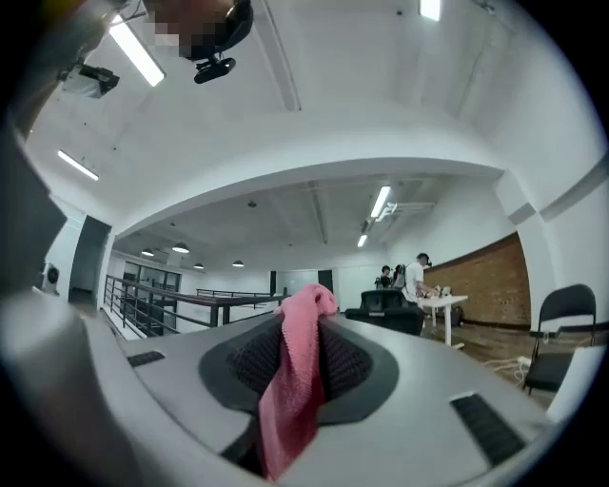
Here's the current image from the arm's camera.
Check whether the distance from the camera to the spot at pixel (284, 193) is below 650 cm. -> yes
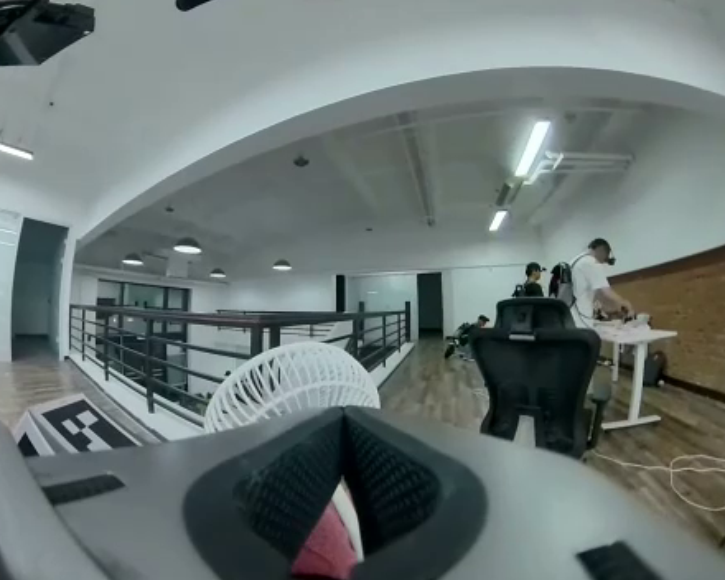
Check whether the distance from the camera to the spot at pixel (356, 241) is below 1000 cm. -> yes
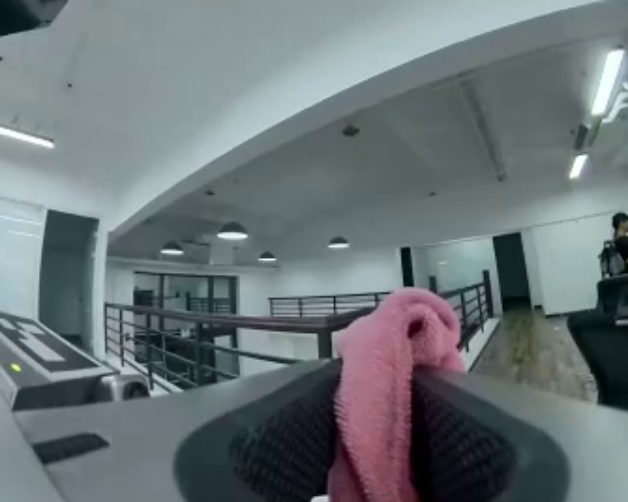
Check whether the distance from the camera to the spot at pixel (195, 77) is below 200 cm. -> no
